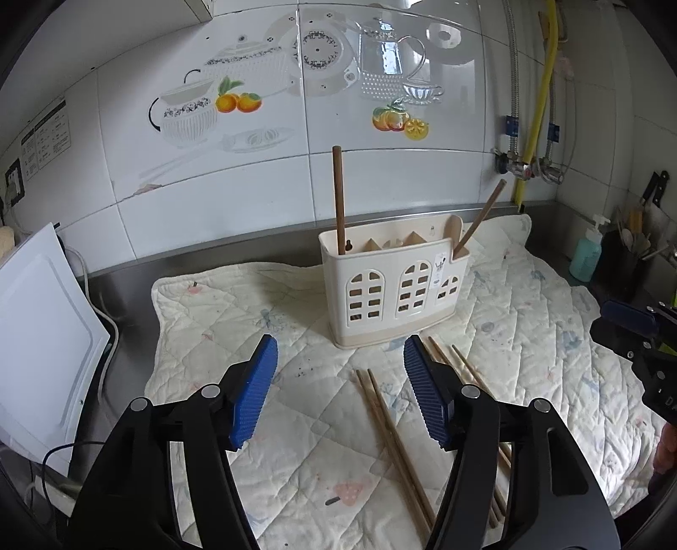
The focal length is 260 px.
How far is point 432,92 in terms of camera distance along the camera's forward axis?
0.333m

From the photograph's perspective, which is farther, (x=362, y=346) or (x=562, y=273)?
(x=562, y=273)

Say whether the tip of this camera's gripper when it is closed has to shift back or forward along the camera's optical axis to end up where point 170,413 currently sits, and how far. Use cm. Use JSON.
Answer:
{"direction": "back", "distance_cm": 6.6}

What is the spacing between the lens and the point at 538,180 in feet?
1.549

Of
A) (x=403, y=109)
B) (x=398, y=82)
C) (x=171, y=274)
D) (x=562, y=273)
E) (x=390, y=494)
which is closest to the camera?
(x=390, y=494)

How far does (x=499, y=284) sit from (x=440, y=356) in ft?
0.725

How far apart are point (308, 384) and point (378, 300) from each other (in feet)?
0.429

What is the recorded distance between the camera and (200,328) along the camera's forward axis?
37.2cm

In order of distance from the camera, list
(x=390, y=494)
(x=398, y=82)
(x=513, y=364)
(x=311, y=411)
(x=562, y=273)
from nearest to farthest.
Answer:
1. (x=390, y=494)
2. (x=311, y=411)
3. (x=513, y=364)
4. (x=398, y=82)
5. (x=562, y=273)

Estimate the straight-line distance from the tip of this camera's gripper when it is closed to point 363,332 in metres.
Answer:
0.204

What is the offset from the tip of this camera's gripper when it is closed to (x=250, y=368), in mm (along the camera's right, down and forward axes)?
(-34, 2, -39)

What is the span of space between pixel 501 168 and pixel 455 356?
385 mm

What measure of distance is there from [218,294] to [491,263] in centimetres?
52.3

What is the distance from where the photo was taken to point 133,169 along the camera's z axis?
28.1cm

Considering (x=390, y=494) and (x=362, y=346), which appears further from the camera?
(x=362, y=346)

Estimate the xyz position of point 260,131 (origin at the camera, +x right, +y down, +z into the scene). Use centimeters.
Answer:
(-11.3, -20.0, 31.7)

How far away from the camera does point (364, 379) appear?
0.293 m

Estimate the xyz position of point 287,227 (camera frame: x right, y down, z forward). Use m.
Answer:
(-0.085, -0.072, 0.400)

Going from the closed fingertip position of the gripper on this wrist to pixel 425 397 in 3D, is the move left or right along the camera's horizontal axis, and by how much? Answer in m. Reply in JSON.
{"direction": "right", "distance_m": 0.032}

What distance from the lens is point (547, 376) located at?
250 mm

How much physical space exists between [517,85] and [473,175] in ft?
0.707

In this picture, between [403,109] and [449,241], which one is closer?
[449,241]

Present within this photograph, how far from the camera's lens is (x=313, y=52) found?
0.267m

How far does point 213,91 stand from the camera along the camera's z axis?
264mm

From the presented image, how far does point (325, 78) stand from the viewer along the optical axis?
0.294 meters

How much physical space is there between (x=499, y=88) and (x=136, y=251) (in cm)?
73.5

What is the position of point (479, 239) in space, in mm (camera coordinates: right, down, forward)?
(278, -68, 469)
